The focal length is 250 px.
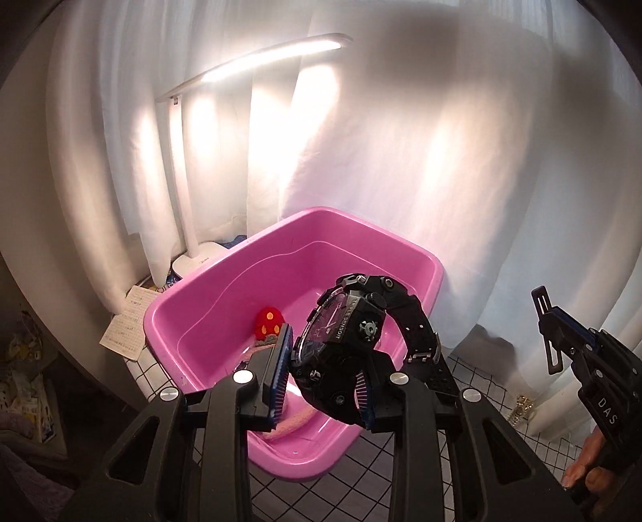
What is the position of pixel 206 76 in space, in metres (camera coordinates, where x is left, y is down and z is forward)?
(0.164, -0.275, 0.246)

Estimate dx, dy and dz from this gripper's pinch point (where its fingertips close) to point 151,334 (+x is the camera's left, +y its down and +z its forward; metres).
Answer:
(0.171, 0.032, 0.069)

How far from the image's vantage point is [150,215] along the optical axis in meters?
0.379

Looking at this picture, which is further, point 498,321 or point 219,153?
point 219,153

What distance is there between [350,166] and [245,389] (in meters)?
0.380

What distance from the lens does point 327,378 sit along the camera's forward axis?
8.1 centimetres

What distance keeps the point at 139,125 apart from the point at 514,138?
21.19 inches

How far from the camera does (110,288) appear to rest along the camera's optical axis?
368 millimetres

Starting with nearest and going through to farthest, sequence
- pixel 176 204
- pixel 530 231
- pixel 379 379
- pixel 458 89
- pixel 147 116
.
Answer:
pixel 379 379 < pixel 458 89 < pixel 530 231 < pixel 147 116 < pixel 176 204

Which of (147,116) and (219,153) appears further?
(219,153)

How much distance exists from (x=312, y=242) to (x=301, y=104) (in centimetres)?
24.3

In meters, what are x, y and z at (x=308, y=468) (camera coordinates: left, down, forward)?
(0.009, 0.144, 0.134)

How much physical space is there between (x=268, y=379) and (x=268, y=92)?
0.435 metres

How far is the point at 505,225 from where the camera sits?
0.226 m

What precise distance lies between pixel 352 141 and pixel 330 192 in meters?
0.099

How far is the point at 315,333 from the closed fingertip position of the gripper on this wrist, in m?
0.039

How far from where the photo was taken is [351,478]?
0.254m

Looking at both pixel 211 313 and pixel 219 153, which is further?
pixel 219 153

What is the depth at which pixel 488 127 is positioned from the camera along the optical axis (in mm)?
192

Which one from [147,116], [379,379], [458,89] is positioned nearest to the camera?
[379,379]

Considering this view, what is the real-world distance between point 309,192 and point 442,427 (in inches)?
15.15

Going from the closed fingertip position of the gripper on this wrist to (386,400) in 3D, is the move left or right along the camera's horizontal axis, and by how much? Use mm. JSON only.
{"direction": "right", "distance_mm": 21}

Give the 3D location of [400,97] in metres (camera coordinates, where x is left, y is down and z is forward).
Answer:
(-0.117, -0.253, 0.289)

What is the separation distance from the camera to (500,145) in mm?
187

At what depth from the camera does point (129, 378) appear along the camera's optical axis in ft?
1.017

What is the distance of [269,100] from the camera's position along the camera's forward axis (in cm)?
34.9

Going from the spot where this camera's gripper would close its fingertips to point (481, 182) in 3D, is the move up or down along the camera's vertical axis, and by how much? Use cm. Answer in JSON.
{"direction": "up", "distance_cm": 13.4}
